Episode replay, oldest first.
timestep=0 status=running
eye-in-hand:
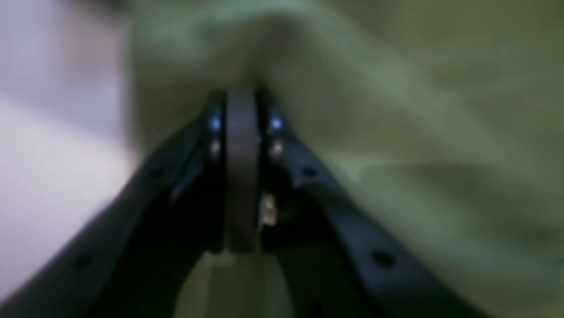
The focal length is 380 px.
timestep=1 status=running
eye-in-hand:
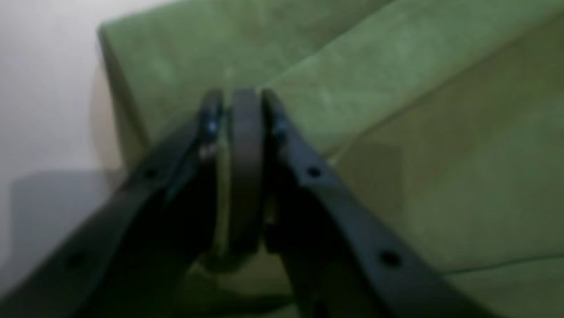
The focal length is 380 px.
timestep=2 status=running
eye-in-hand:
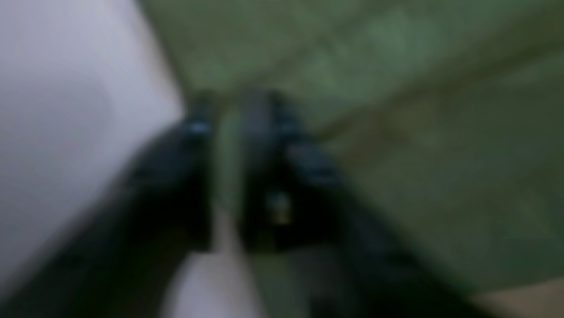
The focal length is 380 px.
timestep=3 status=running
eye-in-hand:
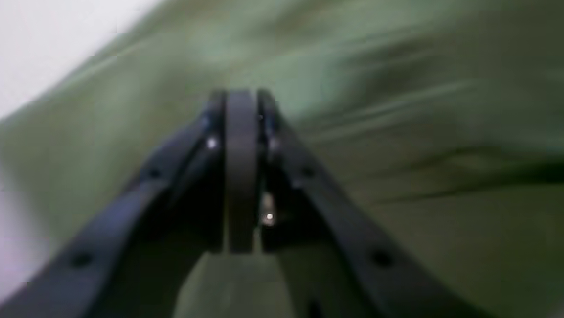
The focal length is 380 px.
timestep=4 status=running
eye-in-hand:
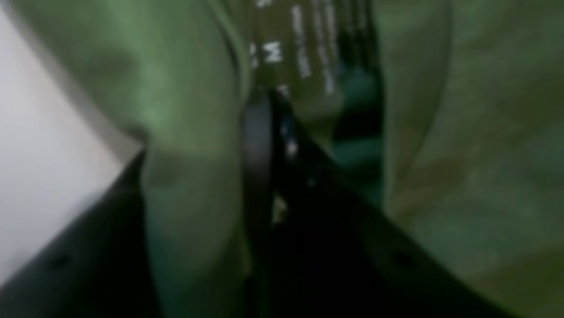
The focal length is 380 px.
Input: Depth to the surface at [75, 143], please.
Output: 0.105 meters
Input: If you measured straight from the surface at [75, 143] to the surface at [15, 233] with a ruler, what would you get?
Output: 0.031 meters
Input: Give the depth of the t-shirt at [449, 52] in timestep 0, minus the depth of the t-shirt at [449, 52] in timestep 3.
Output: -0.073 meters
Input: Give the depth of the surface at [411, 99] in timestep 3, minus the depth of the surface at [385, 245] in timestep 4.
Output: 0.131 meters
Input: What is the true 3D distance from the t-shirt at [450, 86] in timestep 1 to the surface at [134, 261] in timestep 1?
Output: 0.139 meters
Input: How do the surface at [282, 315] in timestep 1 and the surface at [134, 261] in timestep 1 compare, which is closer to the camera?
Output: the surface at [134, 261] in timestep 1
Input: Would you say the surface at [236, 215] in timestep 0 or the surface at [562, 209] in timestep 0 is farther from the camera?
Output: the surface at [562, 209] in timestep 0
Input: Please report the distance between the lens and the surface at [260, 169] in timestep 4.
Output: 0.099 meters
